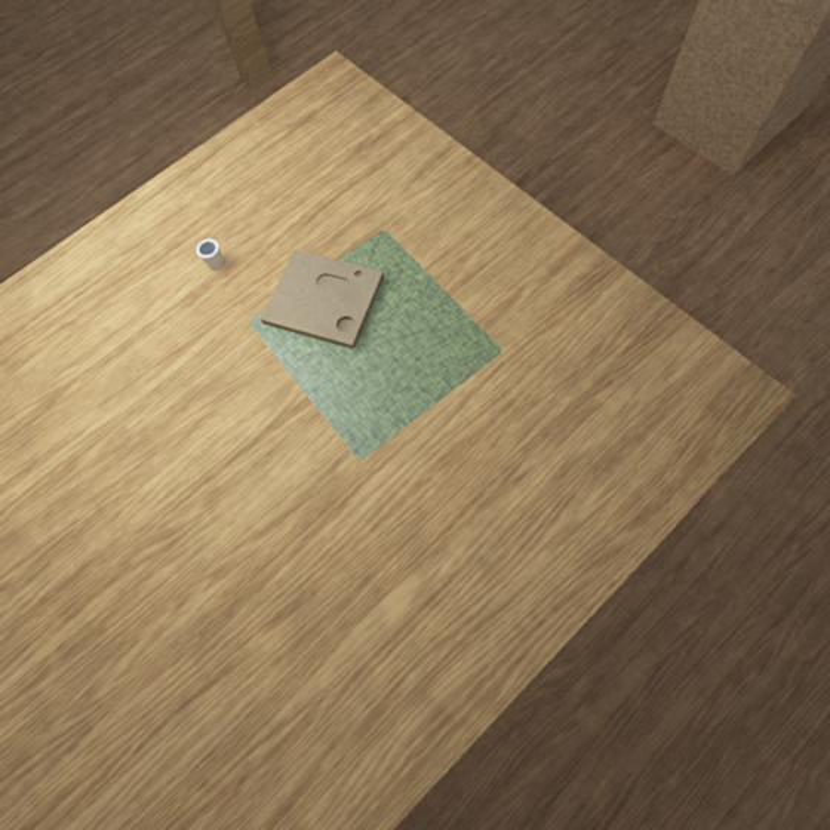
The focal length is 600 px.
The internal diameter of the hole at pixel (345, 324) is 3.1 cm.
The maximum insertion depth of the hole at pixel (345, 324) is 1.0 cm.
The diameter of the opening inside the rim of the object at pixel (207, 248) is 3.1 cm.
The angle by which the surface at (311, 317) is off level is 0°.
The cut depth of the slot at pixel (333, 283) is 0.6 cm.
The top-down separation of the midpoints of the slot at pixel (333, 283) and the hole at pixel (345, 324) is 8.4 cm.
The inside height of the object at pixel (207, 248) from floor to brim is 4.1 cm.
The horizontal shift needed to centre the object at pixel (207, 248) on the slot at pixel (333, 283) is 22.6 cm.
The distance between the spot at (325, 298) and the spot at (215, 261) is 21.0 cm.
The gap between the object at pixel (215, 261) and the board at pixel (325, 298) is 11.5 cm.
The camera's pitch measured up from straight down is 22°.
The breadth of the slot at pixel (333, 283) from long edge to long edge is 3.1 cm.
